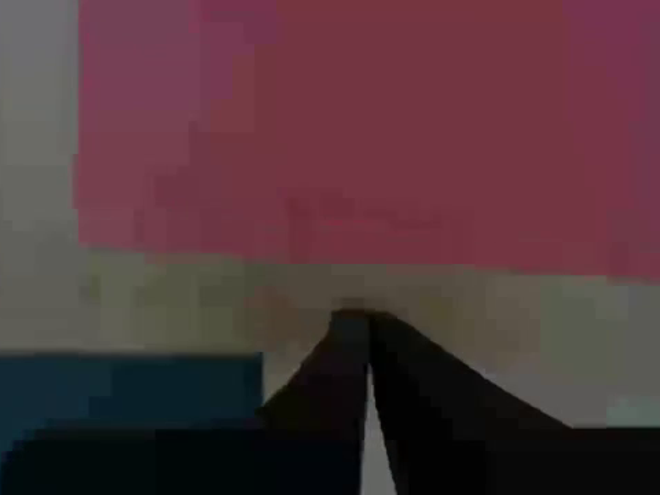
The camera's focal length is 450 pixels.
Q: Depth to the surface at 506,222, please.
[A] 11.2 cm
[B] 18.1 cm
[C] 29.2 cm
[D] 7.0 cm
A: A
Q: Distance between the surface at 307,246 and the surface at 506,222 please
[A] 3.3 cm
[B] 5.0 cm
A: B
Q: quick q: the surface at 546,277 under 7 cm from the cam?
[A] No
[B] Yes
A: A
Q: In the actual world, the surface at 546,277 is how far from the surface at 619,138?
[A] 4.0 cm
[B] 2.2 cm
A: A
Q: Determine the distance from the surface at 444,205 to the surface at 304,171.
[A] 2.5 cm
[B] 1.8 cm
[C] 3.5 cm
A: C
